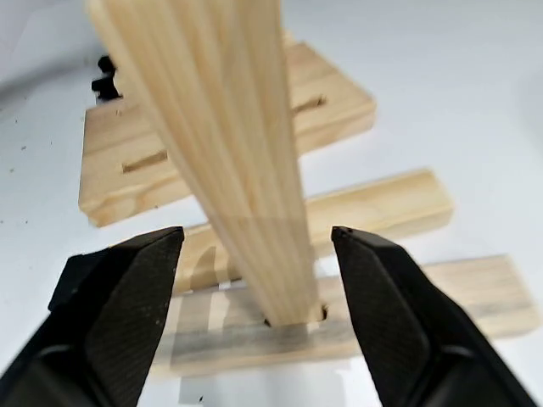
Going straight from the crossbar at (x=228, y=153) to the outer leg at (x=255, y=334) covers 103 millimetres.
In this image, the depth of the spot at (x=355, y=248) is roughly 83 millimetres.
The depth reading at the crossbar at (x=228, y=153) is 63 millimetres.
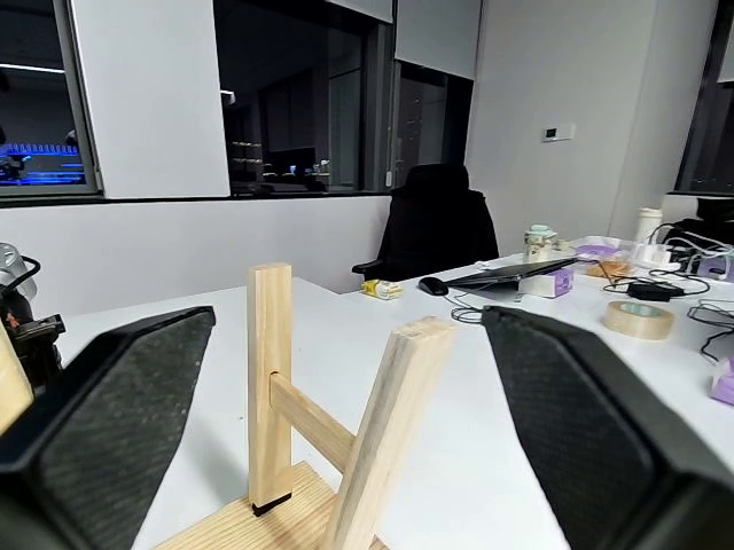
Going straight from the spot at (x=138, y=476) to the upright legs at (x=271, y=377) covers 216 millimetres.
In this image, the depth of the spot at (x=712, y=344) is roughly 694 millimetres.
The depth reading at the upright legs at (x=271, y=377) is 279 millimetres.
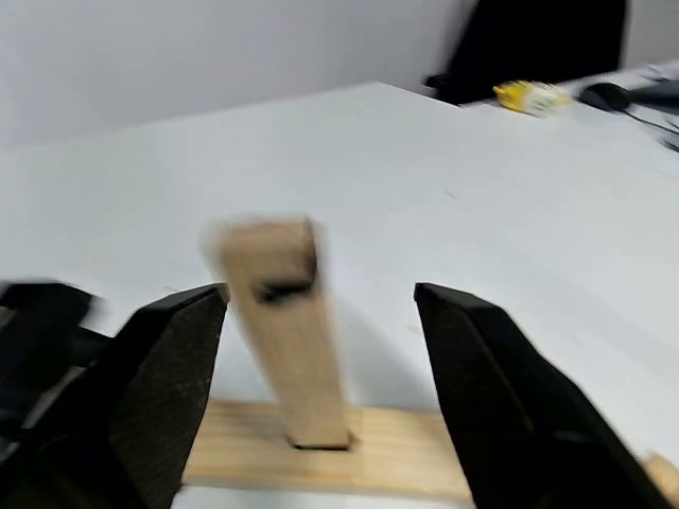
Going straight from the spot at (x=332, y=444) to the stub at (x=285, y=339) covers 81 millimetres.
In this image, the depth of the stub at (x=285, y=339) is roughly 111 millimetres.
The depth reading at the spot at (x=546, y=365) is 61 millimetres.
